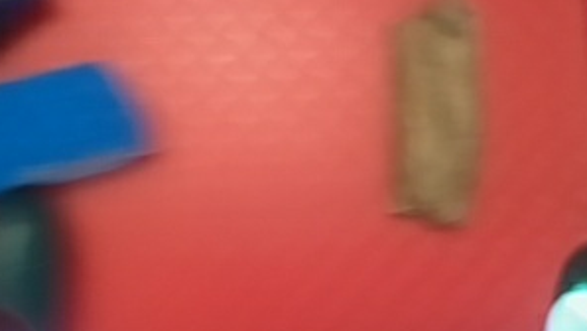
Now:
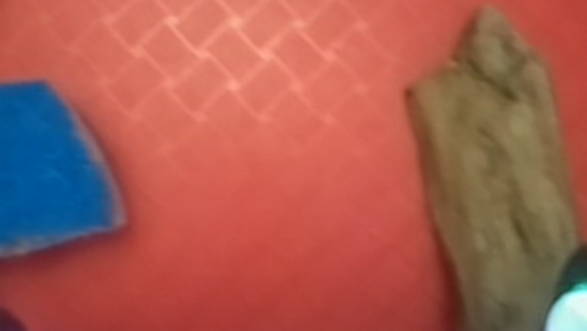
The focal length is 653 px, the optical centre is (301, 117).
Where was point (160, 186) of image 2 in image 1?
[183, 125]
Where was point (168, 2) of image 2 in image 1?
[181, 9]
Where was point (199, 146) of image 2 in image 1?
[207, 99]
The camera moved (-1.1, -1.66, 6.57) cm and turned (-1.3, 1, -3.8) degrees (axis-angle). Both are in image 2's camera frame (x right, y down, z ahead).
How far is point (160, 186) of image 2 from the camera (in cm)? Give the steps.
Match in image 1: (183, 125)
Lens distortion: small
Corrected for the turn = (183, 125) rotated by (1.3, -1, 3.8) degrees = (171, 102)
Shift in y = 102 - 186 = -84 px
Pixels from centre = 102 - 117 = -15 px
Depth = (focal length * move down - pixels from centre * move ahead) / shift = (653 * (-1.66) - (-15) * 6.57) / (-84) = (-1083.98 - (-98.55)) / (-84) = -985.43 / (-84) = 11.7 cm
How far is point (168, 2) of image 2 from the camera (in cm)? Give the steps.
Match in image 1: (181, 9)
Lens distortion: small
Corrected for the turn = (181, 9) rotated by (1.3, -1, 3.8) degrees = (177, -15)
Shift in y = -15 - 2 = -17 px
Pixels from centre = -15 - 117 = -132 px
Depth = (focal length * move down - pixels from centre * move ahead) / shift = (653 * (-1.66) - (-132) * 6.57) / (-17) = (-1083.98 - (-867.24)) / (-17) = -216.74 / (-17) = 12.7 cm
